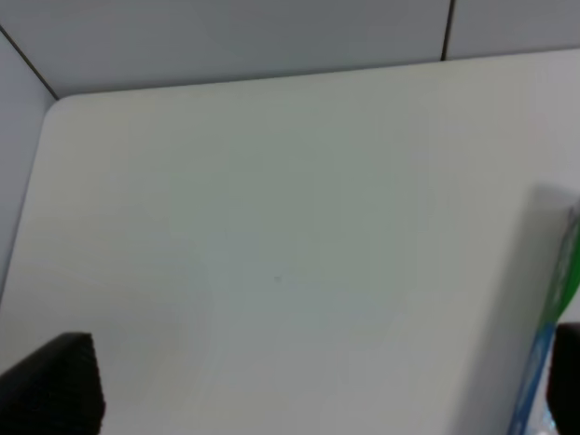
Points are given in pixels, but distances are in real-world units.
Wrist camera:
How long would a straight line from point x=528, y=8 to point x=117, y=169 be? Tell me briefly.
Around 386 mm.
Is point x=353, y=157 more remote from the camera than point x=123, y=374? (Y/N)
Y
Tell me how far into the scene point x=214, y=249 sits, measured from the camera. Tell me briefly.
Roughly 475 mm from the viewpoint.
